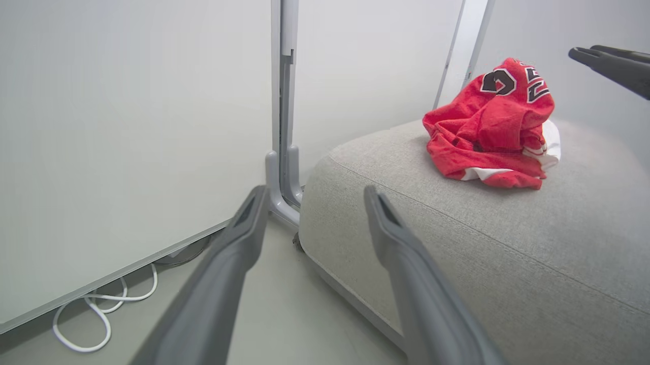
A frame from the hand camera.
Query: Estimate the real-world distance between the grey upright post at [285, 102] and the grey seat at [508, 233]. Use cm.
Result: 57.6
Query: Quick one: depth of the clothing at [492, 127] in cm?
Result: 33.1
Query: I'm trying to tell which is farther from the camera, pixel [453, 85] or the grey seat at [508, 233].
Result: pixel [453, 85]
Query: Please report the distance between the lens and pixel [71, 339]. Use cm.
Result: 44.7
Query: Does the grey upright post at [285, 102] fall at a range of less than 40 centimetres from the camera? Answer yes or no.
Result: no
Query: Is pixel [84, 209] nearer the camera than pixel [143, 254] is? Answer yes or no.
Result: yes
Query: How far back from the lens is pixel [316, 45] in cm?
Result: 67.0
